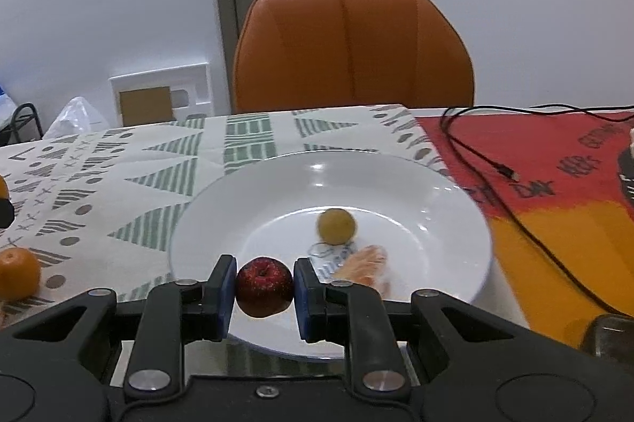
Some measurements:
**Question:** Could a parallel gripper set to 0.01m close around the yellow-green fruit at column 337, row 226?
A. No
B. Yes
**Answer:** A. No

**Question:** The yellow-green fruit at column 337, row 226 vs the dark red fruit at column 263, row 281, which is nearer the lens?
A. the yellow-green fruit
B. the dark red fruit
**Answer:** B. the dark red fruit

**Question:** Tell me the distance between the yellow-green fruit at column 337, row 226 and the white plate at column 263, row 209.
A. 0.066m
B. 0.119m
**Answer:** A. 0.066m

